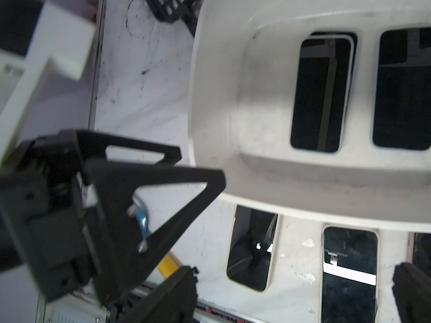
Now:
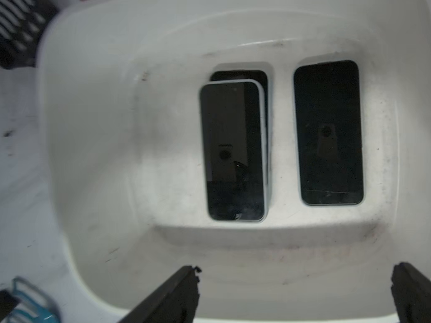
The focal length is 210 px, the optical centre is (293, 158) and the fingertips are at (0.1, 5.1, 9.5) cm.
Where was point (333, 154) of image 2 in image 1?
[406, 106]
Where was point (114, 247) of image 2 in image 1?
[215, 156]
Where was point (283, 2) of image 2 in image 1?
out of view
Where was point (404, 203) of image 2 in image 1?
out of view
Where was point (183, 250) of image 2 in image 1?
[259, 176]
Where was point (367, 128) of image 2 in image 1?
out of view
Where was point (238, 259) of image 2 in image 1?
[307, 186]
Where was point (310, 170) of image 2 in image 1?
[384, 119]
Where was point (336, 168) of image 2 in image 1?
[408, 119]
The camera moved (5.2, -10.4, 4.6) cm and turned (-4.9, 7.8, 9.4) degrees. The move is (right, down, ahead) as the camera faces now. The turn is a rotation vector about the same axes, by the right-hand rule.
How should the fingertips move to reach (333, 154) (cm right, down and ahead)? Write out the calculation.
Same point in image 1: (406, 106)
Lens distortion: small
With the camera's turn undone = (406, 106) rotated by (4.9, -7.8, -9.4) degrees = (363, 75)
Parallax in y = 75 − 154 = -79 px
Pixels from centre = 75 − 158 = -83 px
Depth = (focal length × move down − pixels from centre × move ahead) / parallax = (210 × (-10.4) − (-83) × 4.6) / (-79) = (-2184 − (-381.8)) / (-79) = -1802.2 / (-79) = 22.8 cm
Right of the camera = (x − centre x) × depth / focal length = (333 − 293) × 22.8 / 210 = 4.3 cm
Down from the camera = (y − centre y) × depth / focal length = (154 − 158) × 22.8 / 210 = -0.4 cm
From the fingertips = (right, down, depth) − fingertips = (4.3, -0.4, 22.8) − (0.1, 5.1, 9.5) = (4.2, -5.5, 13.3) cm
Is that point where the fingertips would close? no
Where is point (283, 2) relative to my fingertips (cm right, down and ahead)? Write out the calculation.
Same point in image 1: out of view, so can't triangulate
Depth by eye ≈ 20.0 cm
Right of the camera ≈ -0.9 cm
Down from the camera ≈ -13.9 cm
From the fingertips = (right, down, depth) − fingertips = (-0.9, -13.9, 20.0) − (0.1, 5.1, 9.5) = (-1.0, -19.0, 10.5) cm
Is that point where the fingertips would close? no
